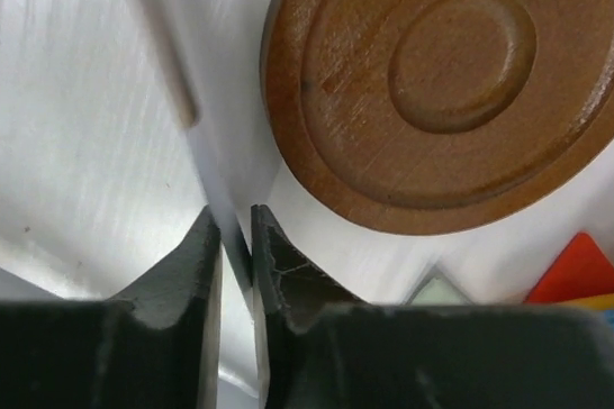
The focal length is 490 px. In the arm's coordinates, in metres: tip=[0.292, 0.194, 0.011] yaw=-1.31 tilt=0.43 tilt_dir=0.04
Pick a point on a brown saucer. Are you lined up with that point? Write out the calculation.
Brown saucer: at (470, 21)
Where the gripper would land: (235, 205)
Gap right in the picture ≈ 0.062 m
Gap up in the picture ≈ 0.058 m
Picture right, in the arm's axes = (cos(yaw), sin(yaw)) = (cos(-1.31), sin(-1.31)) = (0.258, -0.966)
Picture up, in the arm's axes = (-sin(yaw), cos(yaw)) = (0.966, 0.258)
Move = gap right × picture right + gap up × picture up = 0.062 × (0.258, -0.966) + 0.058 × (0.966, 0.258) = (0.072, -0.045) m
Target = tip + move = (0.292, 0.194) + (0.072, -0.045) = (0.364, 0.149) m
Distance to move = √(0.072² + (-0.045)²) = 0.085 m
Lined up (within 0.02 m)? 0.085 ≥ 0.02, so no
